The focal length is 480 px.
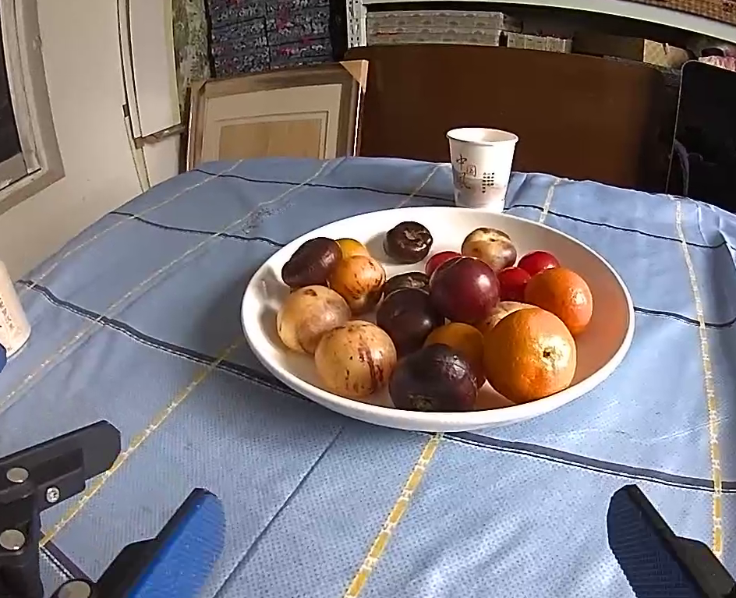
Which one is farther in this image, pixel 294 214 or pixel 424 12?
pixel 424 12

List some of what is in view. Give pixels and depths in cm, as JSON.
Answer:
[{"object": "white plate", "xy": [260, 309], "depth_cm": 31.6}, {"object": "paper cup", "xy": [482, 167], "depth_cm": 46.3}]

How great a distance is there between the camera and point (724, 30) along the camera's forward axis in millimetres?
837

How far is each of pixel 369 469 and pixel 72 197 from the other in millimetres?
1451

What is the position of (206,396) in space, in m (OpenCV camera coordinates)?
(-0.103, 0.059, 0.286)

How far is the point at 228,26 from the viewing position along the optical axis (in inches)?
58.69

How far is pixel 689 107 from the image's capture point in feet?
2.957

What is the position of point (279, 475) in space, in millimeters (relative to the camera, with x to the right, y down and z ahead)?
(-47, 89, 231)

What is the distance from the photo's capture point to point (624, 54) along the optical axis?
104.2 centimetres

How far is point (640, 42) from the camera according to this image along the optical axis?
996 mm

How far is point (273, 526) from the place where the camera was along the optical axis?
0.671ft

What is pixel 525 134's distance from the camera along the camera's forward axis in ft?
3.925

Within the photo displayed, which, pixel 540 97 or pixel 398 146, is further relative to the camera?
pixel 398 146

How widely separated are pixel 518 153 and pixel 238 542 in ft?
4.064

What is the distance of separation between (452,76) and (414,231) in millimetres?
1023

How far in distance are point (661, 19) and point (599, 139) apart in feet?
1.290

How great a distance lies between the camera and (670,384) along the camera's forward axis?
26.0cm

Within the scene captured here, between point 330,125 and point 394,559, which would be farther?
point 330,125
